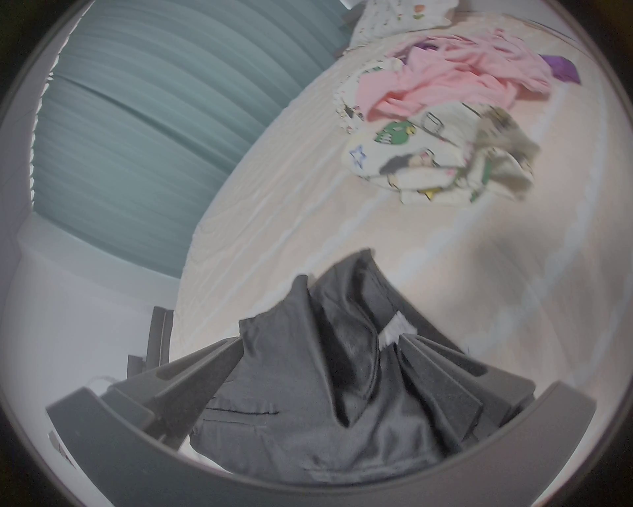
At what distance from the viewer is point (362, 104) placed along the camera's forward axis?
0.525 ft

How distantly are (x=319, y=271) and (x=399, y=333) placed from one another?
0.335ft

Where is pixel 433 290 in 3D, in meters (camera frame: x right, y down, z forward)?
(0.086, 0.027, 0.109)

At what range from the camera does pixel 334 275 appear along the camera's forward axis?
0.534 feet

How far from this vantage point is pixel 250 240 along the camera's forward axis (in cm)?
33.9

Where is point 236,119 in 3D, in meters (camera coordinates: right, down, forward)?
(-0.589, -0.996, 0.996)

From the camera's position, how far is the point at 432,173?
11.3cm

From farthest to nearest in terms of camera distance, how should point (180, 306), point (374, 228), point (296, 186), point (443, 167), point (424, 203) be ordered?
point (180, 306) > point (296, 186) > point (374, 228) > point (424, 203) > point (443, 167)

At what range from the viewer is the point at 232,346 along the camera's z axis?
7.7cm

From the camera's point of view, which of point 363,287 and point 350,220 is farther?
point 350,220

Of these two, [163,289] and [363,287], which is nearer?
[363,287]

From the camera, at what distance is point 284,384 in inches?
6.09

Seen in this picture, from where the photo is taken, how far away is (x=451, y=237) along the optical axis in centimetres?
11.1

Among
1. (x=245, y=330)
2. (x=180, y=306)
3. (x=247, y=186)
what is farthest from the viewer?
(x=180, y=306)

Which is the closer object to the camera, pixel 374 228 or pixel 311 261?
pixel 374 228

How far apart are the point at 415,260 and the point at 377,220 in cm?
5.6

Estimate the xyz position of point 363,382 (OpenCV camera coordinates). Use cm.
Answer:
(3.7, 9.9, 11.1)

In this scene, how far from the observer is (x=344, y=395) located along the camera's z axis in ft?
0.37

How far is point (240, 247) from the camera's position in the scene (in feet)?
1.20

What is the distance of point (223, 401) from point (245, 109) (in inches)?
60.84

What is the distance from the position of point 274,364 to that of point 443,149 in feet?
0.88

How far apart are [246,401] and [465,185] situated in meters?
0.34

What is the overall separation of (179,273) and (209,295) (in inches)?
91.12
